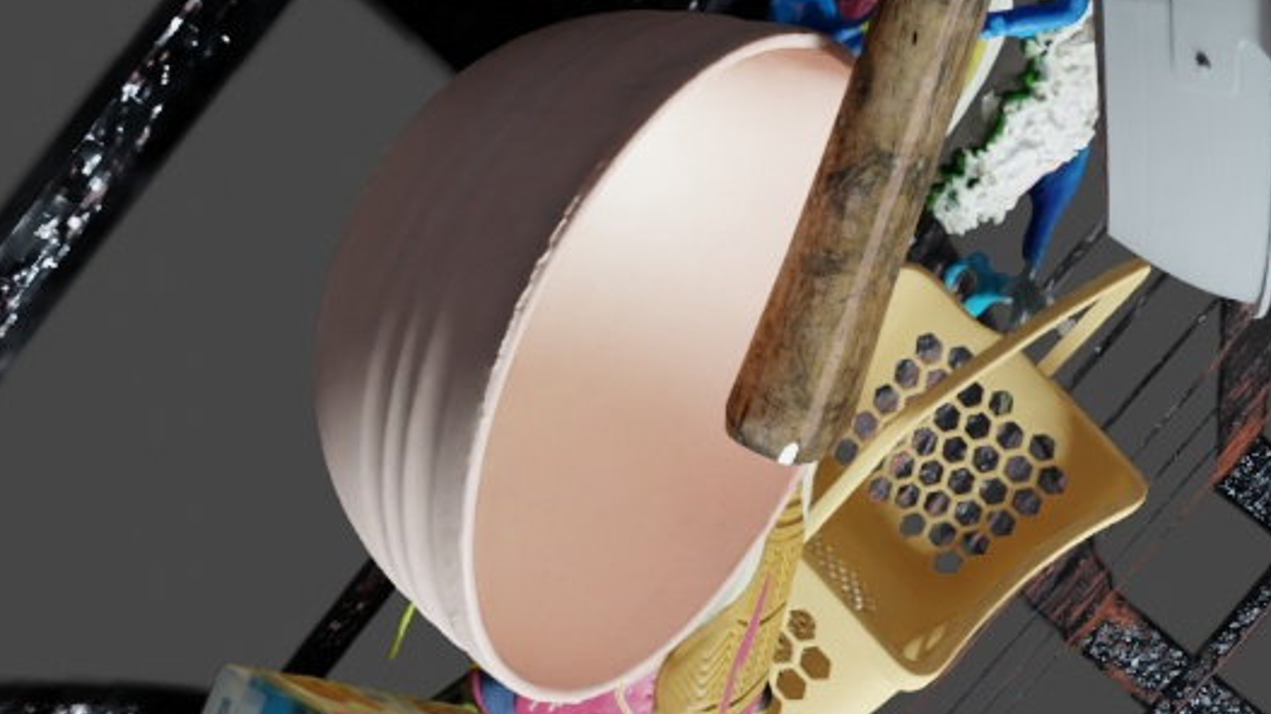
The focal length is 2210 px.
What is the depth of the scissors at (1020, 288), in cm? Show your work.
Opposite edges: (951, 291), (1090, 157)
Real size across the view ≈ 7.3 cm
Size in the image = √((1090 - 951)² + (291 - 157)²) = 193 px
Depth = focal length · real size / size in the image = 2210 · 7.3 / 193 = 83.6 cm
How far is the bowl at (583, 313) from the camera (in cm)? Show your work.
Opposite edges: (587, 17), (587, 696)
Real size across the view ≈ 14.5 cm
Size in the image = 696 - 17 = 679 px
Depth = focal length · real size / size in the image = 2210 · 14.5 / 679 = 47.2 cm
